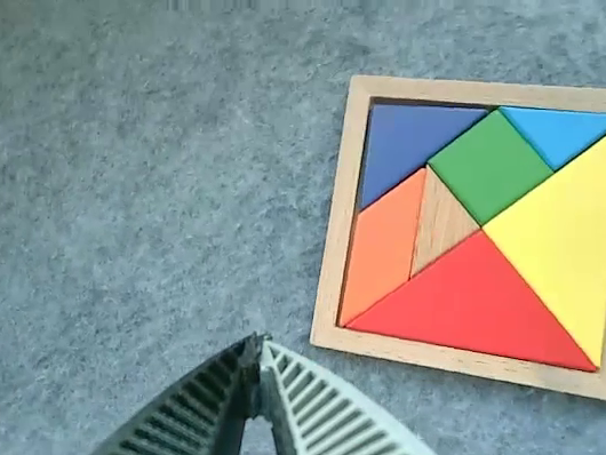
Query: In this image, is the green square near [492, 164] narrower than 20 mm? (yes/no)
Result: no
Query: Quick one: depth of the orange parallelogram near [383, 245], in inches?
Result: Its depth is about 8.6 in.
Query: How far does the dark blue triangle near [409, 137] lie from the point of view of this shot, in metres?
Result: About 0.220 m.
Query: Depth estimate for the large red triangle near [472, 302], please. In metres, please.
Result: 0.205 m from the camera.
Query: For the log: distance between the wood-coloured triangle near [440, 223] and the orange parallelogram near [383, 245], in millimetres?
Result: 25 mm or so.
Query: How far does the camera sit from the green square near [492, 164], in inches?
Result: 8.3 in from the camera.
